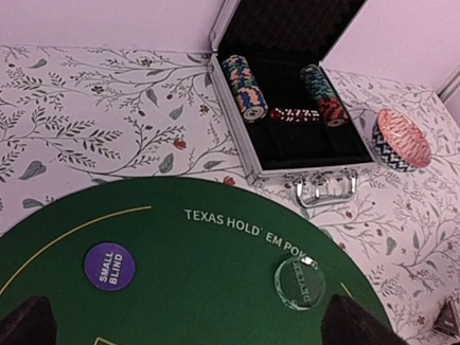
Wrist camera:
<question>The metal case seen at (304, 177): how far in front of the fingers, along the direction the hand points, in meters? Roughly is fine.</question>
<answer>0.30 meters</answer>
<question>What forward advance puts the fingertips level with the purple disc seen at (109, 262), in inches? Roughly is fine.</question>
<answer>7 inches</answer>
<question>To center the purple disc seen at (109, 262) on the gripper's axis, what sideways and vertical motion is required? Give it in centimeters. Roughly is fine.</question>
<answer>Left by 7 centimeters, then down by 16 centimeters</answer>
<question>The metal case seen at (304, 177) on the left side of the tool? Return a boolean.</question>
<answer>False</answer>
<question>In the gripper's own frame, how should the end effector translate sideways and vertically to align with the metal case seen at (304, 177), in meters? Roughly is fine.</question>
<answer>Right by 0.14 meters, then down by 0.14 meters</answer>
